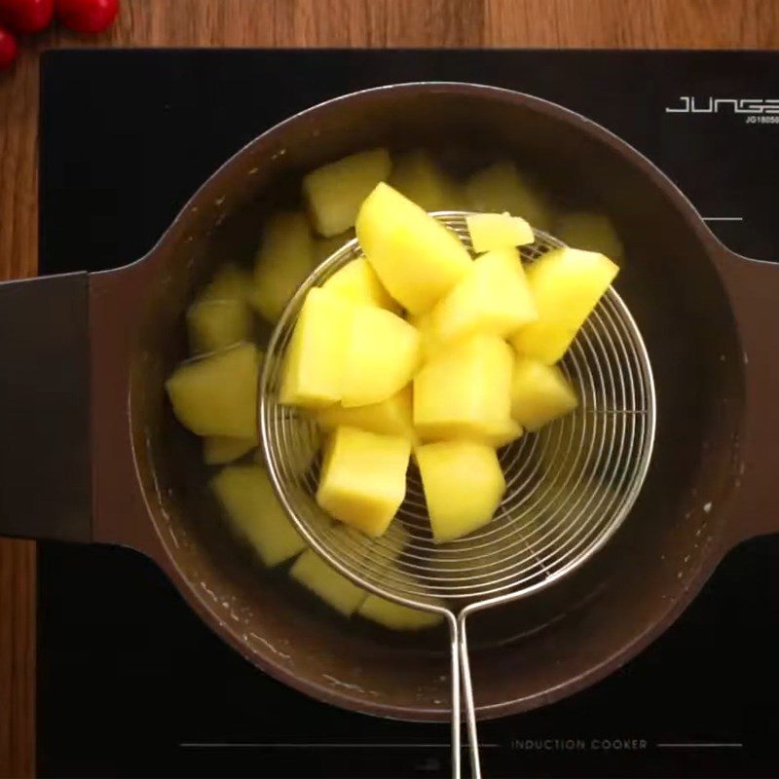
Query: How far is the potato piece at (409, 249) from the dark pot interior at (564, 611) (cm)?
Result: about 14.8 cm
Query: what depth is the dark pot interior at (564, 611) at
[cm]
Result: about 56.7 cm
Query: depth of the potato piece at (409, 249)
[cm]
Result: about 52.2 cm
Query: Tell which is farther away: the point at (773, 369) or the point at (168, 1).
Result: the point at (168, 1)
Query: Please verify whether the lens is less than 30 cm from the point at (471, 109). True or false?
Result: false
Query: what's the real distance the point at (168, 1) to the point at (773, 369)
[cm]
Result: about 26.4 cm
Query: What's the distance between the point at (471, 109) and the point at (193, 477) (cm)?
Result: about 16.6 cm
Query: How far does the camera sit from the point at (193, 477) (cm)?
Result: about 56.4 cm
